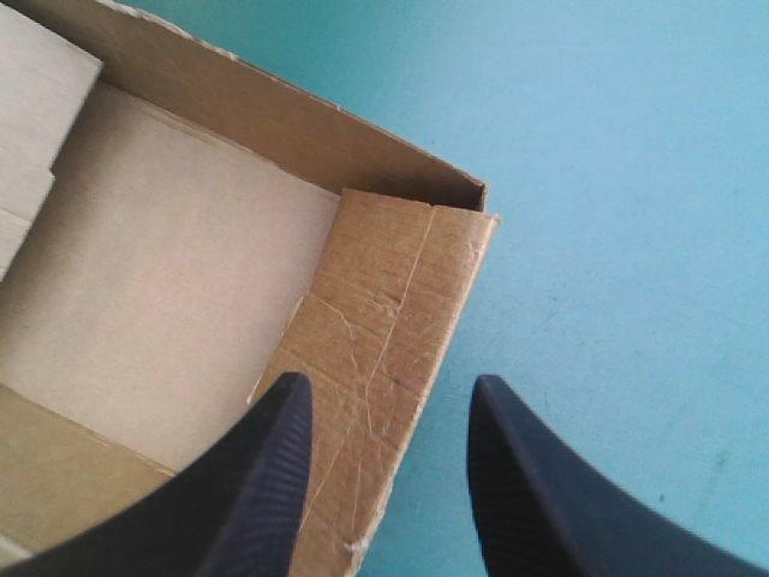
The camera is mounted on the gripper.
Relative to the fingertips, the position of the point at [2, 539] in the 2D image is lower.
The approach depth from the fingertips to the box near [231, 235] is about 20.6 centimeters.
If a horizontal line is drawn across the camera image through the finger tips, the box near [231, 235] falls above it.
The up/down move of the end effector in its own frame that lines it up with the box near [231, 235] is 2.9 centimeters down.
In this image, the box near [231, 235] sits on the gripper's left.
